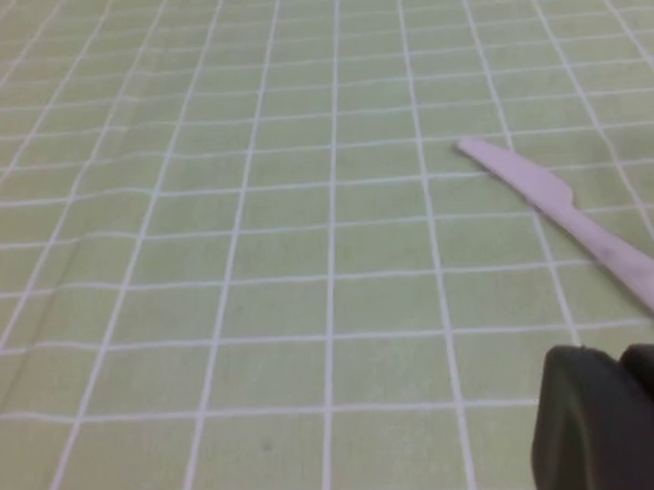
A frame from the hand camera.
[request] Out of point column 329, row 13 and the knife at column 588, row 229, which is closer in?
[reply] knife at column 588, row 229
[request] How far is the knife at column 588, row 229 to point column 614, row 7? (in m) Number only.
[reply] 0.289
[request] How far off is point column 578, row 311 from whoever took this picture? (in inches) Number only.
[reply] 13.9
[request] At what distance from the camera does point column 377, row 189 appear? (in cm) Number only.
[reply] 44.9
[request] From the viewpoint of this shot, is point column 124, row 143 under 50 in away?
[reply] yes
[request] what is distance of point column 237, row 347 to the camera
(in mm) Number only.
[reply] 357
